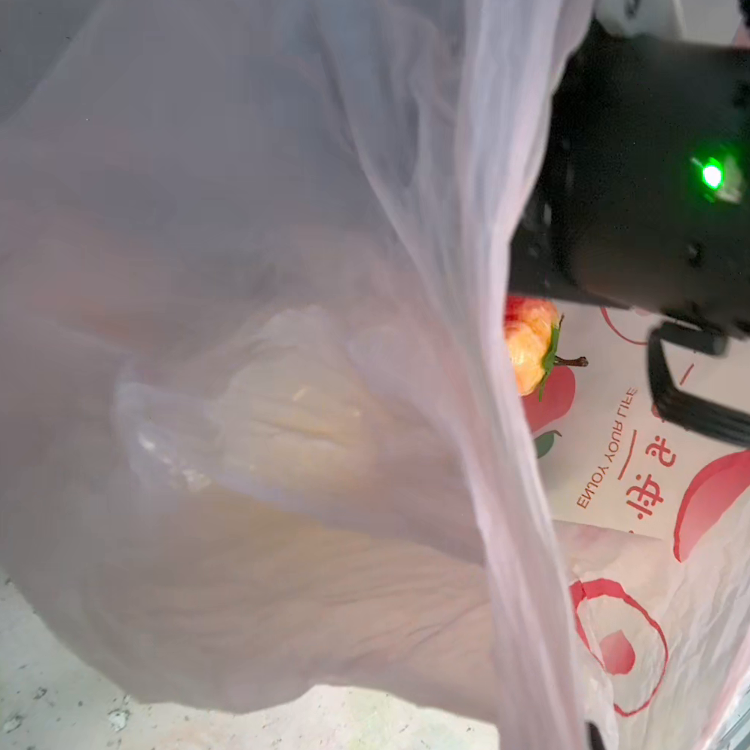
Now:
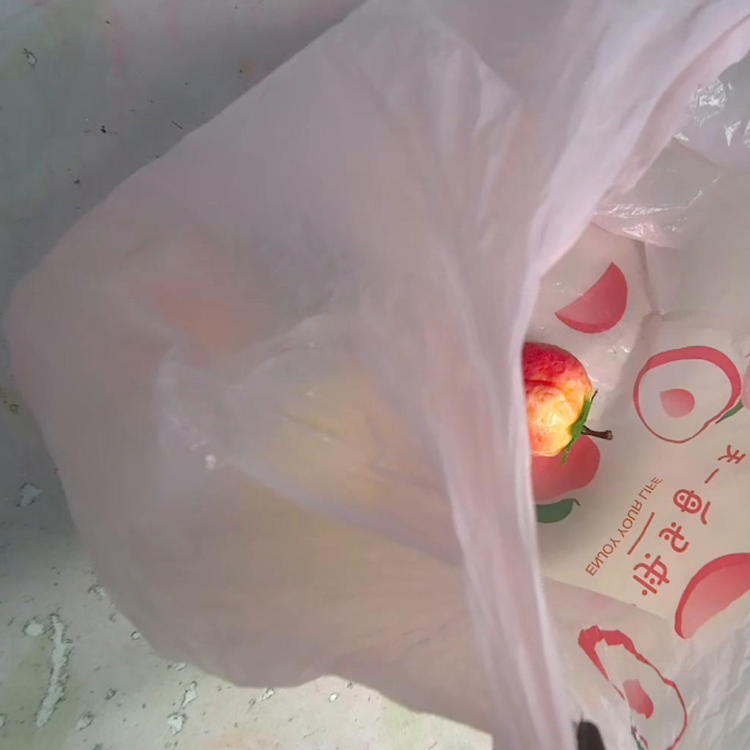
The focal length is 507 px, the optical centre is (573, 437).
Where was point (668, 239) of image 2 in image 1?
hidden
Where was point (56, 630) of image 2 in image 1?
out of view
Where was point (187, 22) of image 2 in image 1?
out of view
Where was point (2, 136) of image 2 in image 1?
out of view
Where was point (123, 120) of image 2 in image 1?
[4, 35]
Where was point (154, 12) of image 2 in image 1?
out of view
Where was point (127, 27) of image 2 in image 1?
out of view
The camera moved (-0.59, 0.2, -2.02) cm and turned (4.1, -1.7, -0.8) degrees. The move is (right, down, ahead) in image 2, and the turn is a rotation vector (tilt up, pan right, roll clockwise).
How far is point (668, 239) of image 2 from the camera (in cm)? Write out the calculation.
Match in image 1: hidden, so can't triangulate
Estimated depth ≈ 30.7 cm
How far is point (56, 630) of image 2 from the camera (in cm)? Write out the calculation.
Match in image 1: out of view, so can't triangulate
Estimated depth ≈ 21.1 cm
